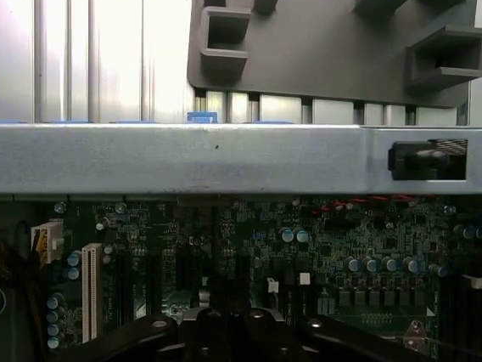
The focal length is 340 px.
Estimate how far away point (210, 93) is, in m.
0.25
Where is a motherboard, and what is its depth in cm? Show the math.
Location: (361, 261)
Edges: (47, 276), (453, 263)
Size in pixels = sqrt((453 - 47)**2 + (276 - 263)**2) = 406 px
Physical size ~ 28.4 cm
Depth = focal length * physical size / size in pixels = 340 * 28.4 / 406 = 23.8 cm
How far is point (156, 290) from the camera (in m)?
0.23
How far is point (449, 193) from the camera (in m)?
0.08
